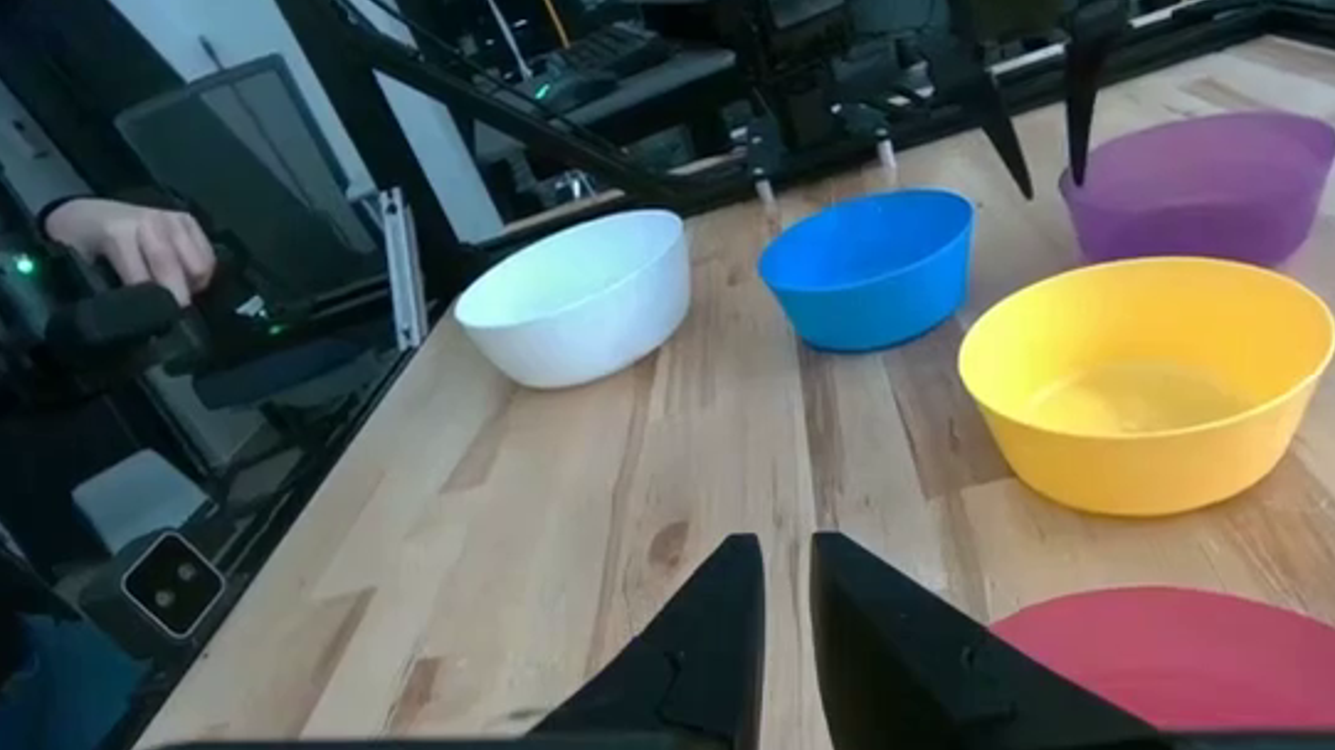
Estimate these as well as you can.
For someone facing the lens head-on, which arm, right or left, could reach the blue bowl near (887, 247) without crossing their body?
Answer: left
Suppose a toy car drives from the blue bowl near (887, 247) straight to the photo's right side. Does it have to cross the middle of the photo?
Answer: no
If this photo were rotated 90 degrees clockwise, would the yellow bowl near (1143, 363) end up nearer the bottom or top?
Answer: bottom
